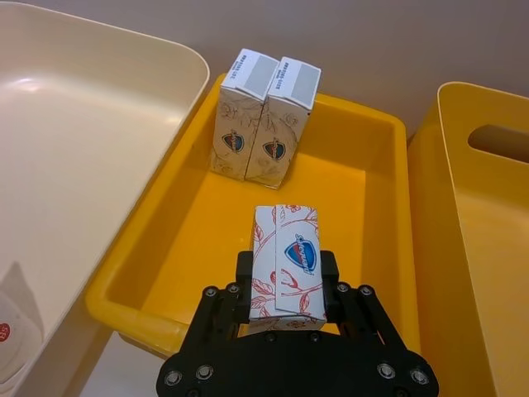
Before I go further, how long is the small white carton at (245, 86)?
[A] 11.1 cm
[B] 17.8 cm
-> A
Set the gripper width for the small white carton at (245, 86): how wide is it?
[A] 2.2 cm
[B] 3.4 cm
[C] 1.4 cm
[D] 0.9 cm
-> B
